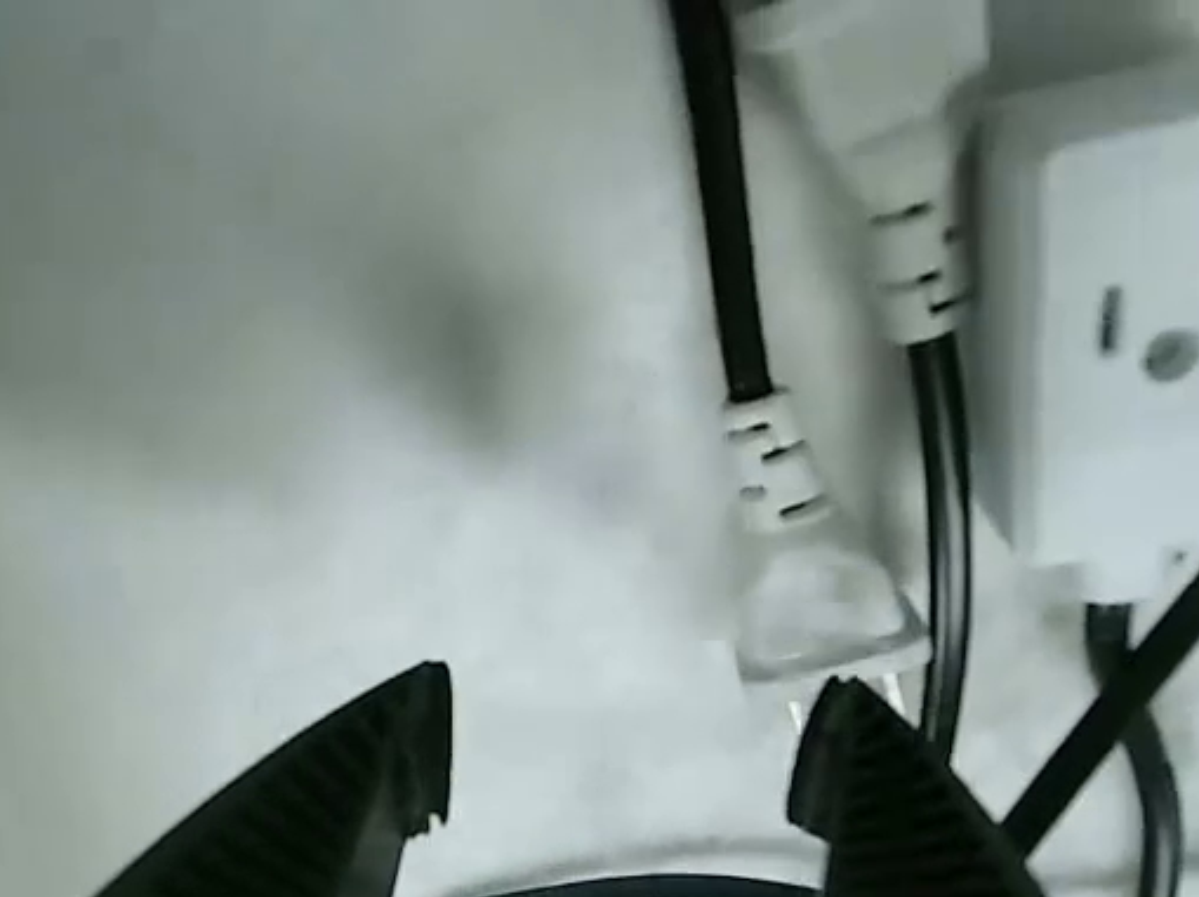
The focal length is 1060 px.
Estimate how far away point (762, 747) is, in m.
0.157
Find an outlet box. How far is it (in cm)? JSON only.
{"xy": [1115, 182], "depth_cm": 9.9}
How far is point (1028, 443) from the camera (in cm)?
11.4
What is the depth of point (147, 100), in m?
0.119
